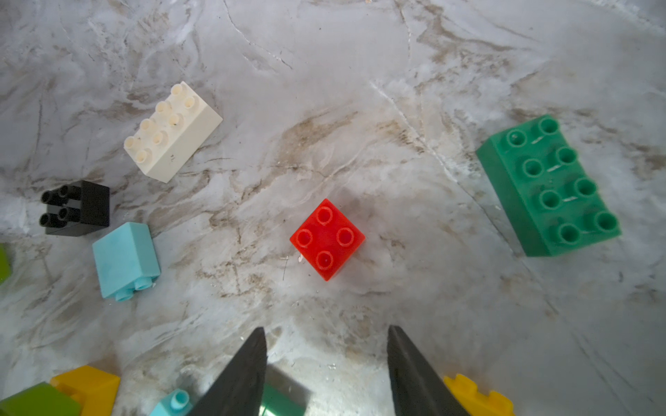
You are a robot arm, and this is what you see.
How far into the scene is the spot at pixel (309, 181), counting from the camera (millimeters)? 161 millimeters, roughly.
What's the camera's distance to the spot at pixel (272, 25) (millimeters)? Approximately 194 millimeters.
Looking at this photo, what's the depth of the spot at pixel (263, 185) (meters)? The spot at pixel (263, 185) sits about 0.166 meters away.
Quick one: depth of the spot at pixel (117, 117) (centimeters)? It's 20.5 centimeters away.
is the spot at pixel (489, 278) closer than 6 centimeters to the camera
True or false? false
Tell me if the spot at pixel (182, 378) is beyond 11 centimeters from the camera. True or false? true
